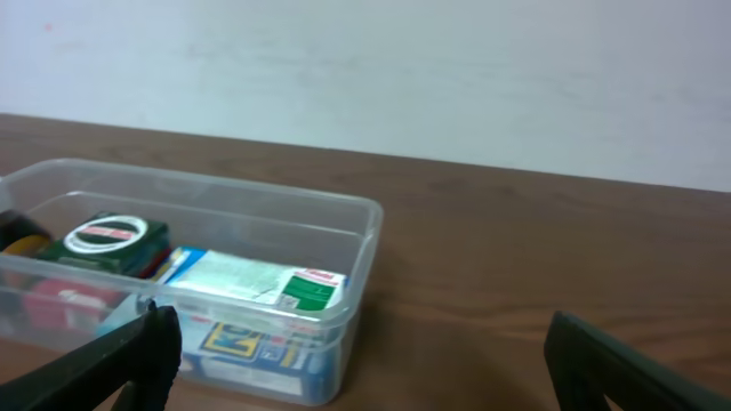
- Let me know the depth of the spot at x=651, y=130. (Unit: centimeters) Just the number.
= 51.6
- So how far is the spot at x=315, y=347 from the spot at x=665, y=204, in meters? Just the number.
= 0.532
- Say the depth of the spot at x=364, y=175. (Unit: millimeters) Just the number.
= 562
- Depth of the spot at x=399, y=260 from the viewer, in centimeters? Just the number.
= 39.3
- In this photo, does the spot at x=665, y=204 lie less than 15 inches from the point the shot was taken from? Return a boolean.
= False
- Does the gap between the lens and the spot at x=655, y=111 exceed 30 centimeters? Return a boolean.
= True
